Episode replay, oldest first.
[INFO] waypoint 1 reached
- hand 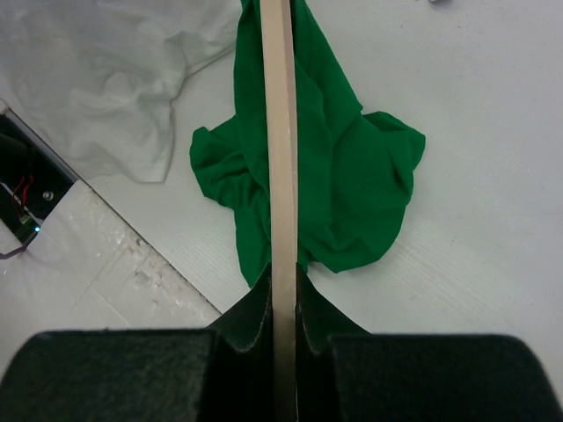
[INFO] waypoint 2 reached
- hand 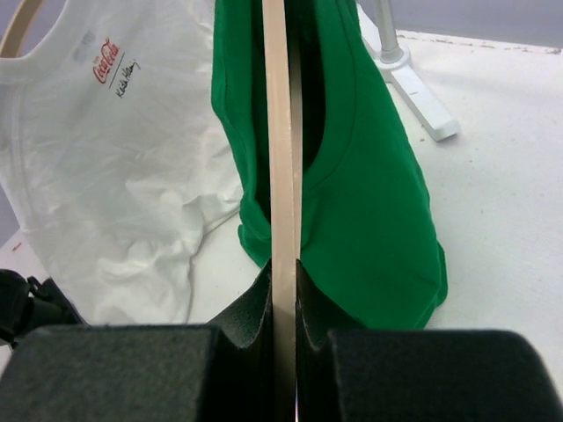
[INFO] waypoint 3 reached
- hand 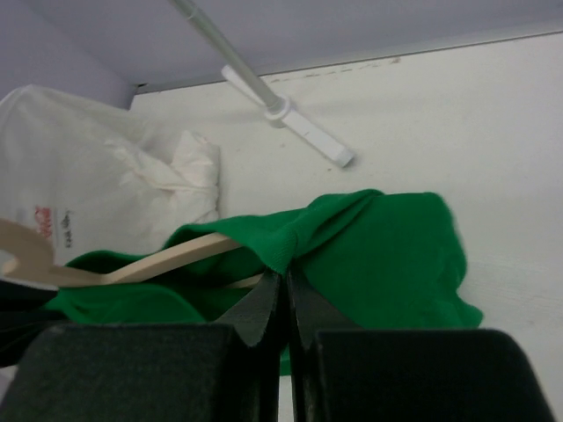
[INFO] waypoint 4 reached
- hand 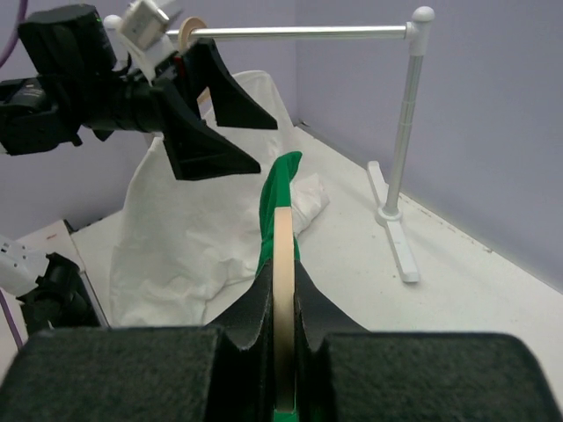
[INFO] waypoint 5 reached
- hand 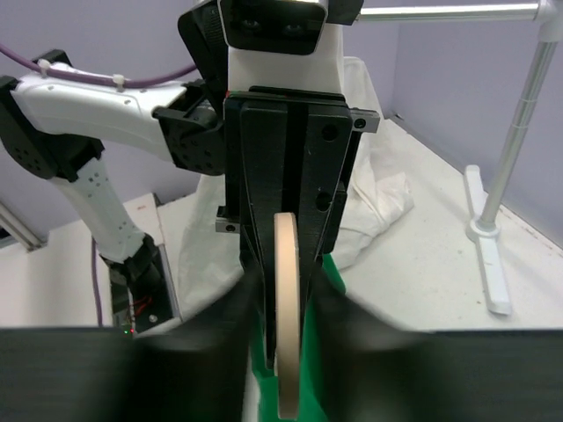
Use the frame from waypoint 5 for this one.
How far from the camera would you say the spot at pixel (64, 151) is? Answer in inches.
16.5 inches
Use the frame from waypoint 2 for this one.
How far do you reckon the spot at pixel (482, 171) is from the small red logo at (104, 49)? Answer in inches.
20.0 inches
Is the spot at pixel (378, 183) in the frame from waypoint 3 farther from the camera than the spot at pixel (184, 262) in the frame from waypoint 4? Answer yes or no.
No
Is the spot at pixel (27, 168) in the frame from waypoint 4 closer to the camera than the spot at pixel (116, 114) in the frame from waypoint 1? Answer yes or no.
No
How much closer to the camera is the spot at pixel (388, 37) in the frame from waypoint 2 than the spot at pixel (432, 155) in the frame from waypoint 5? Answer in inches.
14.5 inches
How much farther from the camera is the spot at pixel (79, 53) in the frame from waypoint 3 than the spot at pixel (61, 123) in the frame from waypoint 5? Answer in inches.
17.2 inches
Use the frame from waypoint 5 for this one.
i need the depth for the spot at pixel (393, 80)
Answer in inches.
39.1 inches
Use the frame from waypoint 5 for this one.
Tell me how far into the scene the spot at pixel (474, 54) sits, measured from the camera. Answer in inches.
27.8 inches
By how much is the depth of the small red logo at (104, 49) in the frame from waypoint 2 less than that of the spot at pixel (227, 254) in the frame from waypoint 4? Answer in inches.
9.5 inches
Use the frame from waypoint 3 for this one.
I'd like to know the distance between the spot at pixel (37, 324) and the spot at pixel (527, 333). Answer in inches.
18.9 inches
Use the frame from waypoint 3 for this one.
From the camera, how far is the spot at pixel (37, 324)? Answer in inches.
9.0 inches
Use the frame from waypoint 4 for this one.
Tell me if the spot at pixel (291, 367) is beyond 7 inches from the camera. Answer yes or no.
No
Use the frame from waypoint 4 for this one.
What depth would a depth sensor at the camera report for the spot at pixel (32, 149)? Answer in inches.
14.2 inches
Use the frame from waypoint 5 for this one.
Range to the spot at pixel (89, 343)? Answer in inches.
1.3 inches
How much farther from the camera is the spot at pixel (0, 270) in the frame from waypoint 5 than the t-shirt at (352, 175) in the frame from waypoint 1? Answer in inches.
16.3 inches
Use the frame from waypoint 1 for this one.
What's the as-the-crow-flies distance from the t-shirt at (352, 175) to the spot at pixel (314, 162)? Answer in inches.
2.3 inches
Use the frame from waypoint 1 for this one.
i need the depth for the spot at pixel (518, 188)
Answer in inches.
15.6 inches
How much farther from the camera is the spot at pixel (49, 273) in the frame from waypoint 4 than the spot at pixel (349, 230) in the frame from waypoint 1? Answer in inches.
7.4 inches
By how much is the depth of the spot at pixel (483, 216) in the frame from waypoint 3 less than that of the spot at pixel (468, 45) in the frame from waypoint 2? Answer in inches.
3.2 inches
